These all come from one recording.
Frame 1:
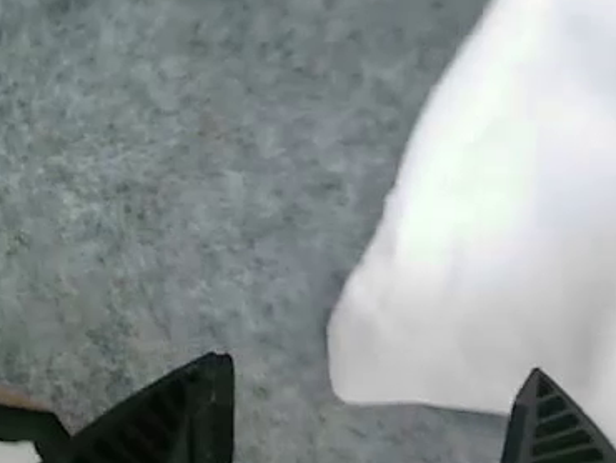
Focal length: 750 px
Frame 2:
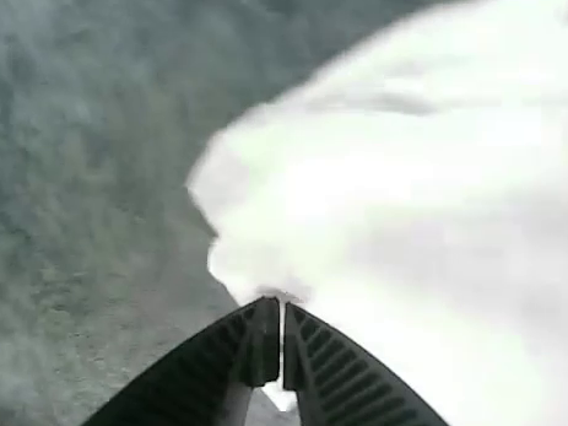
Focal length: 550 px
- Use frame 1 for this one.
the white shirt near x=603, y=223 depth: 14.5 cm
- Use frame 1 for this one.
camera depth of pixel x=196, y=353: 16.4 cm
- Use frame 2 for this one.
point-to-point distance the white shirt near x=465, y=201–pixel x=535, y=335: 5.5 cm
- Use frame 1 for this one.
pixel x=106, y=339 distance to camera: 16.3 cm
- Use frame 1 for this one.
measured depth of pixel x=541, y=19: 12.8 cm
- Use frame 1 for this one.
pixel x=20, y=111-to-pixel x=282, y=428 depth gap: 3.3 cm
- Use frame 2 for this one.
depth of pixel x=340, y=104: 13.6 cm
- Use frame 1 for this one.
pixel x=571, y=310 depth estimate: 15.4 cm
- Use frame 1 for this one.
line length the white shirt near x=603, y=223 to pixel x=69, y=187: 10.3 cm
